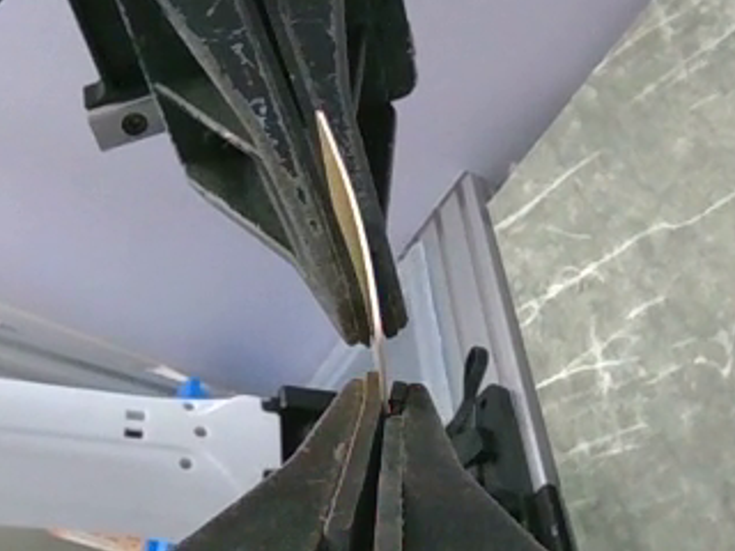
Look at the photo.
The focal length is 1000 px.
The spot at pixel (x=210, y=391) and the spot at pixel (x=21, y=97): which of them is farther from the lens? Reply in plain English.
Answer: The spot at pixel (x=210, y=391) lies farther out.
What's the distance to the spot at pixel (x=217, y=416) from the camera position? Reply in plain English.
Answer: Approximately 46.1 centimeters.
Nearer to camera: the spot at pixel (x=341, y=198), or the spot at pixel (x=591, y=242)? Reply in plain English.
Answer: The spot at pixel (x=341, y=198), I think.
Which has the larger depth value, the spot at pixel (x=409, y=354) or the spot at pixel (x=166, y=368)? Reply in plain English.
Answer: The spot at pixel (x=166, y=368).
